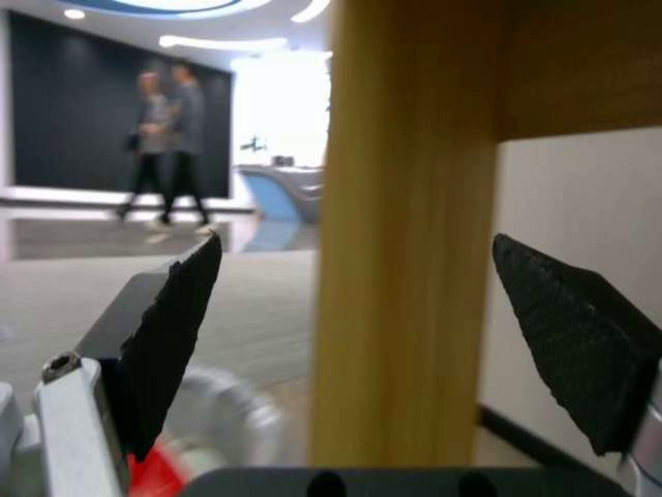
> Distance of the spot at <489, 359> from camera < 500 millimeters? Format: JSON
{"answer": false}
